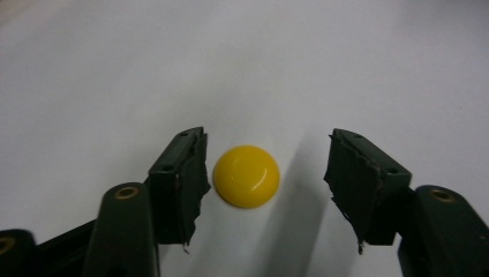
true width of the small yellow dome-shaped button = 2.8cm
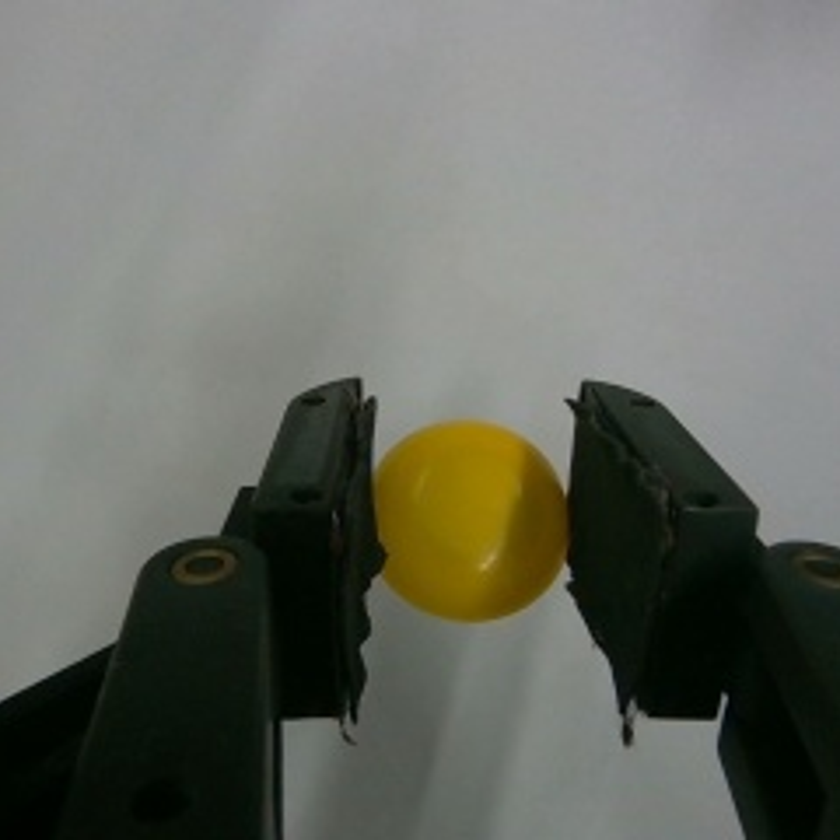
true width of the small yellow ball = 2.3cm
